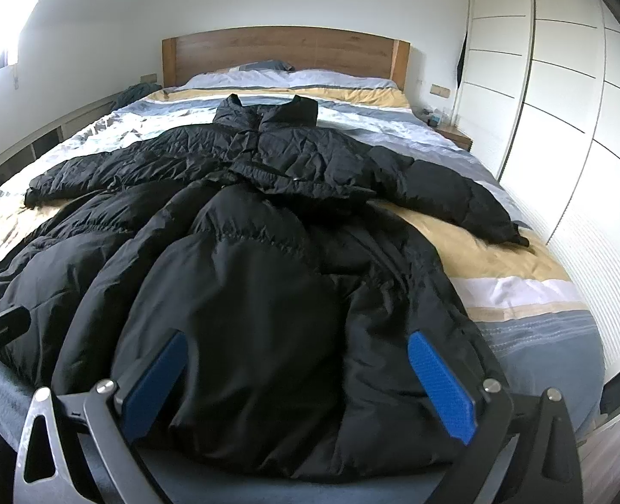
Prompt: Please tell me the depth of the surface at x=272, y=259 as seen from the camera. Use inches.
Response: 8.3in

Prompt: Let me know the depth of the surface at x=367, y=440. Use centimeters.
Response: 11.9cm

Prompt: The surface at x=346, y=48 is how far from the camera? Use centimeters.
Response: 143.8cm

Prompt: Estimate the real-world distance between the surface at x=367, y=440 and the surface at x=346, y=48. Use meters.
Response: 2.041m

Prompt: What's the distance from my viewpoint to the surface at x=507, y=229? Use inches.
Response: 15.0in

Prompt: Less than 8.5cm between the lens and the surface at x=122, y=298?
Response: No

